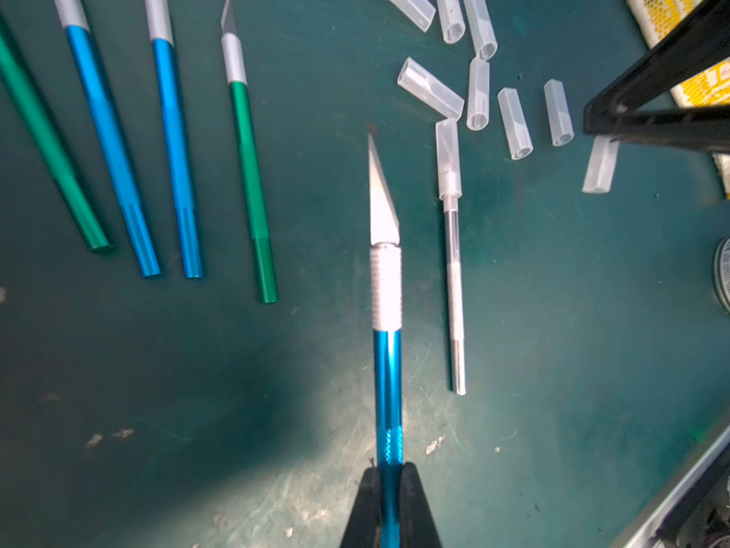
Input: For this image, is the camera closer to the spot at pixel [169, 129] or not, when compared with the spot at pixel [498, 92]? Return a boolean.
Output: true
Input: Quick check: how far is the spot at pixel [382, 32] from the spot at pixel [169, 129]?
Output: 119 mm
Input: Quick one: the spot at pixel [95, 95] or the spot at pixel [483, 183], which is farther out from the camera?
Output: the spot at pixel [483, 183]
Input: What distance separates the spot at pixel [382, 32] from the camera?
Output: 174 mm
Input: need distance the spot at pixel [95, 95] to the spot at pixel [498, 92]
Output: 203 mm
Input: How far does the spot at pixel [479, 53] sit from the spot at pixel [483, 183]?
Output: 76 mm
Input: Guess how far the spot at pixel [479, 53] is from the lens.
Output: 189 mm
Input: what is distance of the spot at pixel [612, 244] to the camera
Output: 209 mm
